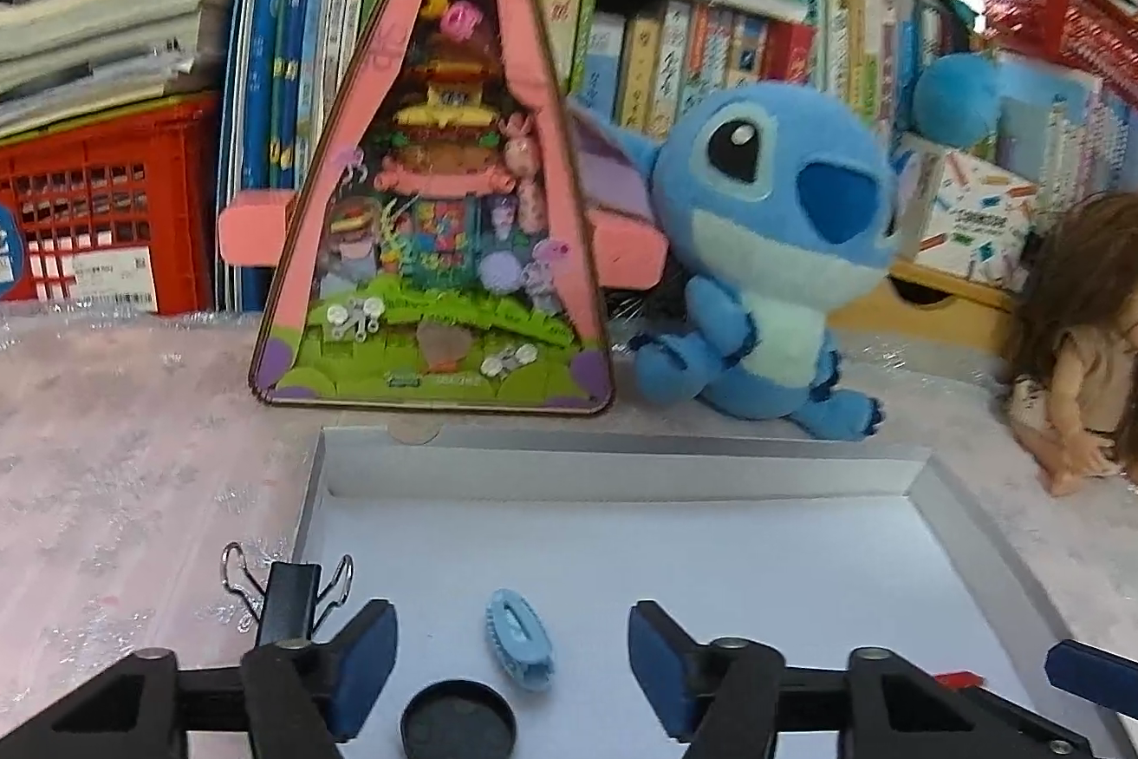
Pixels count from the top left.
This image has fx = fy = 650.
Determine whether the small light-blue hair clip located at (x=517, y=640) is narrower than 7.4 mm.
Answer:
nope
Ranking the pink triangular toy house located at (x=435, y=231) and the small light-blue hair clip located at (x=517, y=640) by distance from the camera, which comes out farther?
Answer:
the pink triangular toy house
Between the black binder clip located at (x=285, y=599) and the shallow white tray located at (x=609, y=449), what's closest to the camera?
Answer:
the black binder clip
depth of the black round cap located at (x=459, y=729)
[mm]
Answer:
~177 mm
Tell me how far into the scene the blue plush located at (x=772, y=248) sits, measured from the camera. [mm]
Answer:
~284 mm
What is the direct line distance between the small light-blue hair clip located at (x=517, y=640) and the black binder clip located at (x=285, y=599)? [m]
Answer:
~0.074 m
